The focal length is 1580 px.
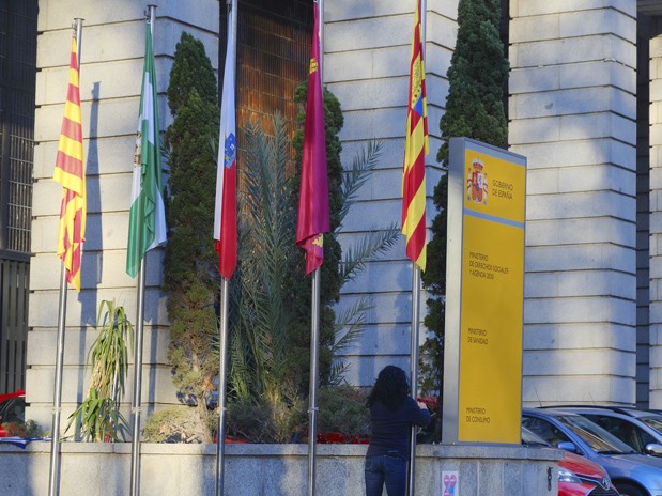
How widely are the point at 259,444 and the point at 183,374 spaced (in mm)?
2486

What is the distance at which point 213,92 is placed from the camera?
20377mm

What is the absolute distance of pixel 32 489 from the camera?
62.0 ft

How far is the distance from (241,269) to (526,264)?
37.6 ft

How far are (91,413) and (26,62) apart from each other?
9.21 meters

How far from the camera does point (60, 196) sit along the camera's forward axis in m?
21.7

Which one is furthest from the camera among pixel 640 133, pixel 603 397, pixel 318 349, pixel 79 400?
pixel 640 133

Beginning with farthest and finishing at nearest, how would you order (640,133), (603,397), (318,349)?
1. (640,133)
2. (603,397)
3. (318,349)

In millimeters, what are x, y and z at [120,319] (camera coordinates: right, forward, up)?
(-2664, 19876, -900)

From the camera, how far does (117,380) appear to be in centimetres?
1958

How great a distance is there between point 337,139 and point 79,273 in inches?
145

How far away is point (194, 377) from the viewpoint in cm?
1956

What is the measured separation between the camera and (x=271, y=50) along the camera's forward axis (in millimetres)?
30619

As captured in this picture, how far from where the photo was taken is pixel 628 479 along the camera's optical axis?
2098 cm

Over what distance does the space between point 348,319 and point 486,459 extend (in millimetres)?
3758

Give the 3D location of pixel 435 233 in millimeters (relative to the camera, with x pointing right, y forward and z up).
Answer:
(1282, 19363, 177)

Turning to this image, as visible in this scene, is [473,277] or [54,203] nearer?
[473,277]

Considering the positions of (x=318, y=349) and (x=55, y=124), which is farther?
(x=55, y=124)

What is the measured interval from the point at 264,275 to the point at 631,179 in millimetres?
12888

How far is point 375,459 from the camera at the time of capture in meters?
15.9

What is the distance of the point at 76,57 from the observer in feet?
64.8

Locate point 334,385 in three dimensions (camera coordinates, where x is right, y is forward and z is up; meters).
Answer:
(0.04, 19.71, -1.72)
